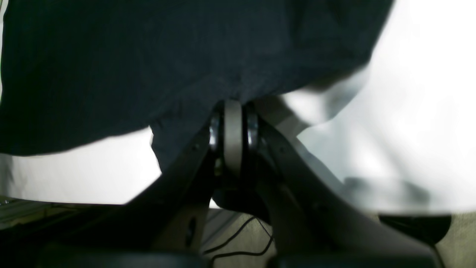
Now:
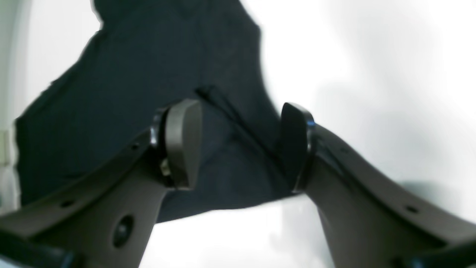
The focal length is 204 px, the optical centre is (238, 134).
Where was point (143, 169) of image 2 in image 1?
on the gripper
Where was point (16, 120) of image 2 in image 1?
out of view
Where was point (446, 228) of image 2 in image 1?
on the gripper
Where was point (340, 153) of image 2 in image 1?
on the gripper
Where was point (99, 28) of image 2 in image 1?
out of view
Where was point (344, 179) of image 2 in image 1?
on the gripper
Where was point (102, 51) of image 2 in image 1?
out of view
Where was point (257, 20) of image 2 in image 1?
out of view
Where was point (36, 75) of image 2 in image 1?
out of view
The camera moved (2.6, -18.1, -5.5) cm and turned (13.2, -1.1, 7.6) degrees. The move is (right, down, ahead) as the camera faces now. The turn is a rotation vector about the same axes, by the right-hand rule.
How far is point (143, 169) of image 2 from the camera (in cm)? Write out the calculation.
In image 1: it moves with the camera, so can't triangulate
Depth by eye: about 7.6 cm
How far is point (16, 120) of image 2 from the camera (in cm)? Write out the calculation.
In image 1: out of view, so can't triangulate
Depth by eye: about 52.4 cm
